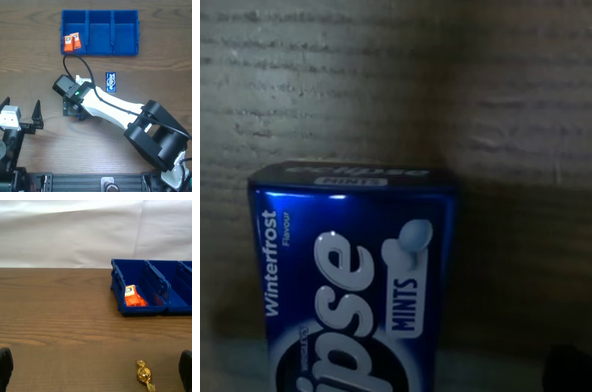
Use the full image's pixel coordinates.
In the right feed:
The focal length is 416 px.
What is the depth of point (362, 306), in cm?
7.8
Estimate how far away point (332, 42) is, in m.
0.082
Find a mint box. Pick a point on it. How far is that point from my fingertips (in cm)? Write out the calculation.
Where the fingertips would meet: at (373, 345), depth ≈ 9.9 cm
Mint box: at (348, 301), depth ≈ 7.8 cm
Ahead = object depth − fingertip depth = 7.8 − 9.9 = -2.1 cm
Right of the fingertips ≈ -0.5 cm
Down from the fingertips ≈ -1.5 cm
Straight-line distance = √(ahead² + right² + down²) = √((-2.1)² + (-0.5)² + (-1.5)²) = 2.6 cm
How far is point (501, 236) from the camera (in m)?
0.092
